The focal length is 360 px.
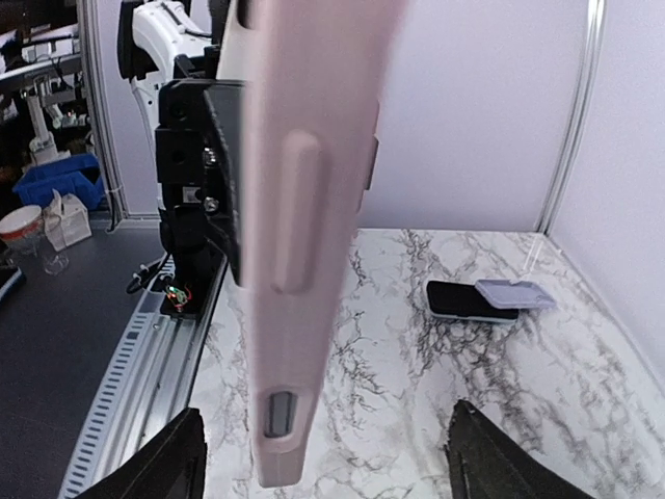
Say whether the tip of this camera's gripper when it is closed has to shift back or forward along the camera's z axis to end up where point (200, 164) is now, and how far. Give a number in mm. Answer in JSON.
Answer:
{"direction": "forward", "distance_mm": 59}

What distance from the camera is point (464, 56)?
0.591 m

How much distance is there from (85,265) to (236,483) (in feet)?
1.682

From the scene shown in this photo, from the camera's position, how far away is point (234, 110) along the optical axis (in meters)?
0.117

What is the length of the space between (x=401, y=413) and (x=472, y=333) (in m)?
0.185

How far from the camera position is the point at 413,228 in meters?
0.793

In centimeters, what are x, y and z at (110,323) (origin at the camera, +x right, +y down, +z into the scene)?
(-32.9, 11.8, 47.8)

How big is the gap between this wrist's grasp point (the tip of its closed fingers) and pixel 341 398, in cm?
33.9

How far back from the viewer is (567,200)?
0.703 m

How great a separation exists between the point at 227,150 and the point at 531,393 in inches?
19.11

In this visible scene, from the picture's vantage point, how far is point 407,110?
0.652 meters

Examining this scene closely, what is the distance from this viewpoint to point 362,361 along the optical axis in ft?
1.494

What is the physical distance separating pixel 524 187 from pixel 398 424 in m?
0.638

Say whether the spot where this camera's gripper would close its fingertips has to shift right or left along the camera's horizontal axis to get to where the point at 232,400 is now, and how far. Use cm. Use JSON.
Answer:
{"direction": "left", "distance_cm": 11.1}

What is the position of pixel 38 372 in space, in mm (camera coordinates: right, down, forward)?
(-411, 181, 381)

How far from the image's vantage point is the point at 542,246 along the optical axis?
2.334 feet

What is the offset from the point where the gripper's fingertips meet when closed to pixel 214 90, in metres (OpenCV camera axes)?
(-0.043, -0.111, 0.030)

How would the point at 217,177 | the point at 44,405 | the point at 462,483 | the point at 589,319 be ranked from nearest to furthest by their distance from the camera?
the point at 462,483, the point at 217,177, the point at 44,405, the point at 589,319

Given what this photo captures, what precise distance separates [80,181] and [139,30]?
0.551m

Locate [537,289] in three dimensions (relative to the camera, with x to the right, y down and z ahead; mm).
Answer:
(393, 78, 576)

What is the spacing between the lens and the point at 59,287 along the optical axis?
0.534m

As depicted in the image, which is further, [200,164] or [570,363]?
[570,363]

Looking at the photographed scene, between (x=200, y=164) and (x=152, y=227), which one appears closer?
(x=200, y=164)

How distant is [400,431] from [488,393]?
13.5 centimetres

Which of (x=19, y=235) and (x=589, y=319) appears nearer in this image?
(x=589, y=319)

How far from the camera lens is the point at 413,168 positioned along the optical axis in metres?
0.719

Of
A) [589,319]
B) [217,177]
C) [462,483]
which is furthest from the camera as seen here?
[589,319]
